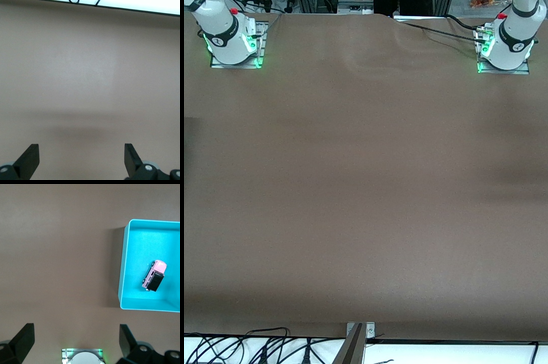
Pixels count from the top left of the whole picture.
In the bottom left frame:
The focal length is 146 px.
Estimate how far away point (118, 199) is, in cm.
55.5
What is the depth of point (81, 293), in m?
0.637
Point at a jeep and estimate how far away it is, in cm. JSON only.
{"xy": [153, 275], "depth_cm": 55.5}
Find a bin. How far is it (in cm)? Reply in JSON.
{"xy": [123, 266], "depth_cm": 51.9}
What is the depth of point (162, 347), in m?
0.673
